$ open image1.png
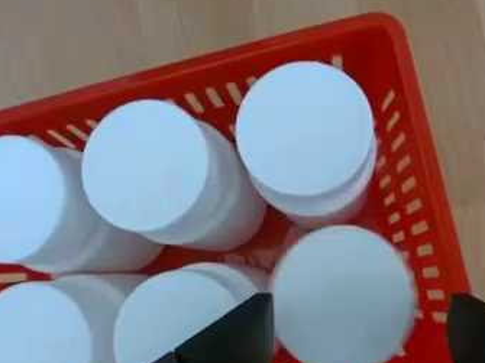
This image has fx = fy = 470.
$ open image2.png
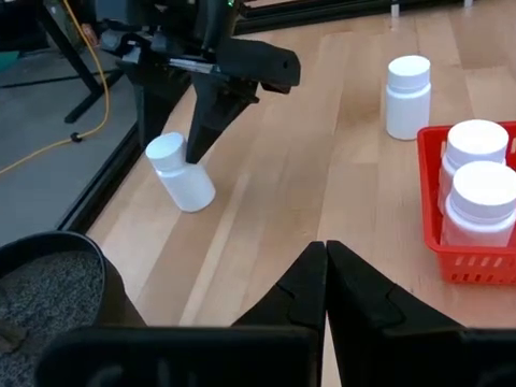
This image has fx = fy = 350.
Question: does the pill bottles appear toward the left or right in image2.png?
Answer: Right.

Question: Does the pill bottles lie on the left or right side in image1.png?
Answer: Left.

